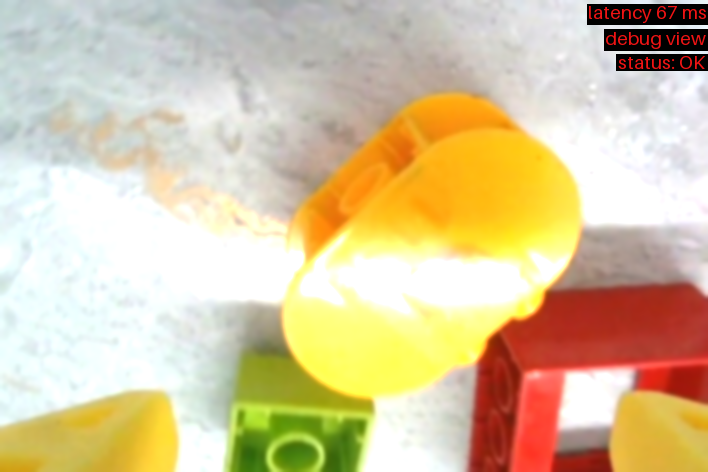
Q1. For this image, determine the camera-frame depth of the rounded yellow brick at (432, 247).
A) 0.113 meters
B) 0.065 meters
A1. A)

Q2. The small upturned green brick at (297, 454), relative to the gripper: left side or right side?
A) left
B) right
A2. A)

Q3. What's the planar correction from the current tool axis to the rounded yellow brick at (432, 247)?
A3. right: 0.007 meters; up: 0.015 meters

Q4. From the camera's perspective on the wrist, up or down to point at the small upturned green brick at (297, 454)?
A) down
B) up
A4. A)

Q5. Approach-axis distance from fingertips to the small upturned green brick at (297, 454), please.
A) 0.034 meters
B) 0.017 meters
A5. A)

